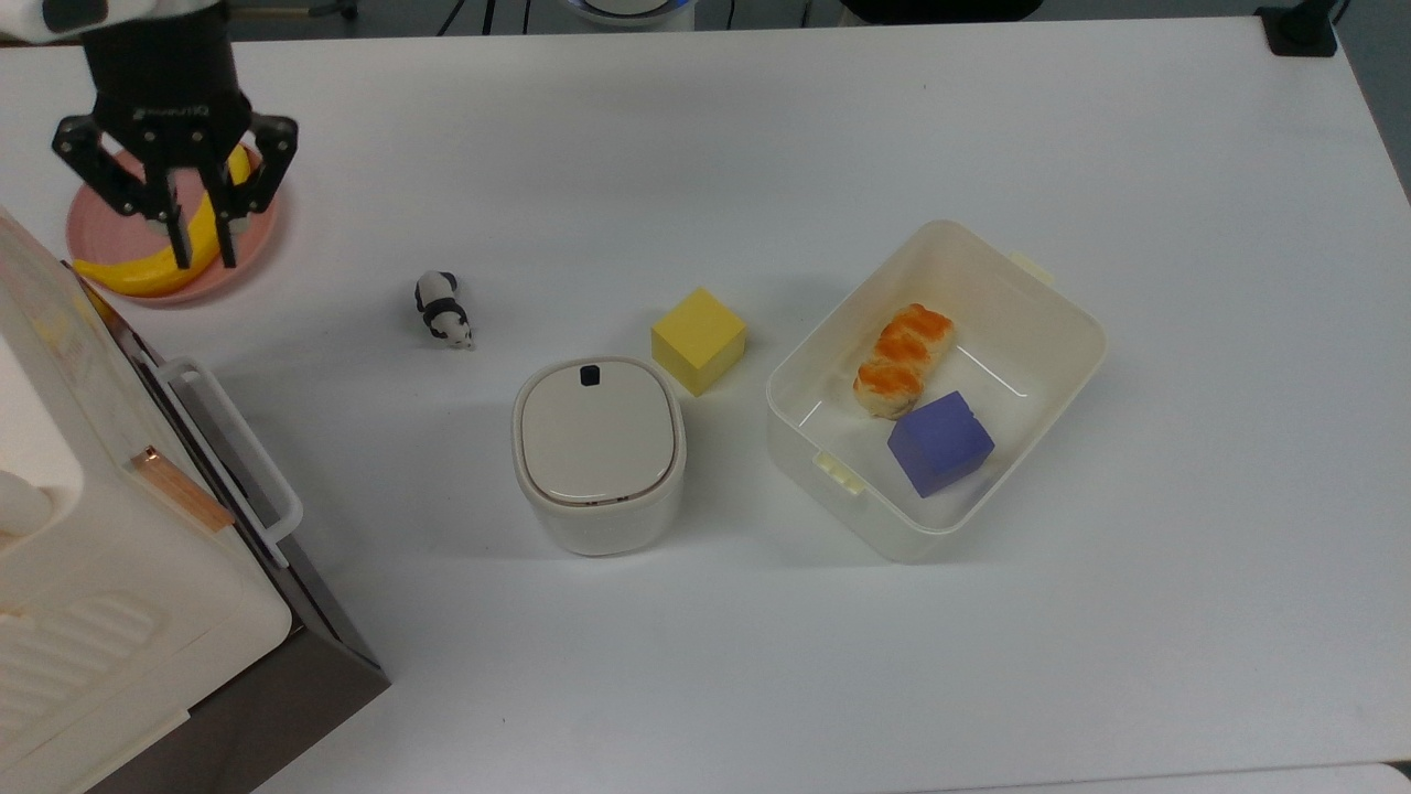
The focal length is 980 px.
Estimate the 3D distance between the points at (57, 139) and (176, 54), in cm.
10.3
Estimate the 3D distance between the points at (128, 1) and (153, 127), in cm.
9.9
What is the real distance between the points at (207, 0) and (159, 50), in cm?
3.7
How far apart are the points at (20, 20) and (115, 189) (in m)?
0.155
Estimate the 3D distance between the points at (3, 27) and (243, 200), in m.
0.176
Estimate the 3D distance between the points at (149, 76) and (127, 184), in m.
0.109
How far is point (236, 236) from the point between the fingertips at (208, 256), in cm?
3.0
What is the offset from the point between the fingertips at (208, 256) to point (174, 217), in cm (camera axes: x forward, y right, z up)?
-3.2, -0.5, 2.0
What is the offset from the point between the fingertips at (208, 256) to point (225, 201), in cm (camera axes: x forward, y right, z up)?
-3.9, 3.0, 2.9
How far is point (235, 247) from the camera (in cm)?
64.4
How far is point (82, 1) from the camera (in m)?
0.467
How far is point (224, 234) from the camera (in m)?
0.630
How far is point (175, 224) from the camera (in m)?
0.620
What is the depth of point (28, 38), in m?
0.455
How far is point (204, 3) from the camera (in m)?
0.511
